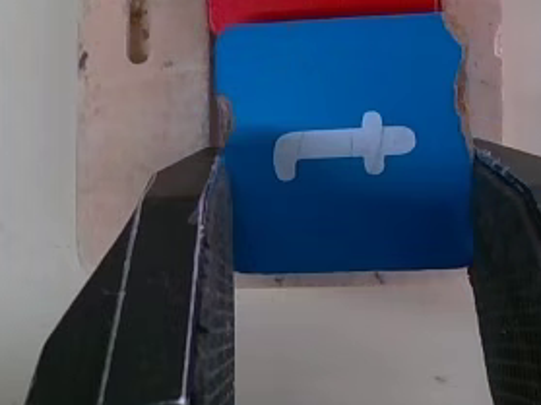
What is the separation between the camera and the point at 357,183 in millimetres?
90

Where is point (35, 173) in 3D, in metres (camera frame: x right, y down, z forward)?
(-0.033, -0.004, 0.107)

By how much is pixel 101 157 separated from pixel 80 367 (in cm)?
4.6

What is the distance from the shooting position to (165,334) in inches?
2.55

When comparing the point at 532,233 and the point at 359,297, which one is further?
the point at 359,297

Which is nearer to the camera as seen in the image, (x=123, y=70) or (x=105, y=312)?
(x=105, y=312)

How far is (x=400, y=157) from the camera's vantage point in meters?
0.090

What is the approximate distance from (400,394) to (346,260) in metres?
0.019

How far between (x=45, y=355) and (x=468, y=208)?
0.164ft

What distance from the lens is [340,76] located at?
9.0 centimetres

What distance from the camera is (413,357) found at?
10.0 centimetres

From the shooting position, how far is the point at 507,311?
0.266 ft

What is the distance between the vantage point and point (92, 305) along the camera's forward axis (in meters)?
0.068

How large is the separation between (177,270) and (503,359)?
0.124 feet

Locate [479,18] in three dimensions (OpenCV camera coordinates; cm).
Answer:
(2.9, -2.5, 10.2)

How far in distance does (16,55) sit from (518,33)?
7.1cm

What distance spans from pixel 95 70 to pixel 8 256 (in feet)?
0.094

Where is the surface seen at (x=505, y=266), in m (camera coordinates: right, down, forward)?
(0.025, 0.007, 0.081)

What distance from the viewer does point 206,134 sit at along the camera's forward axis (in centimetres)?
10.2

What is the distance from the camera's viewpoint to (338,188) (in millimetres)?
90

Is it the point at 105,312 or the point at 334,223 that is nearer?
the point at 105,312
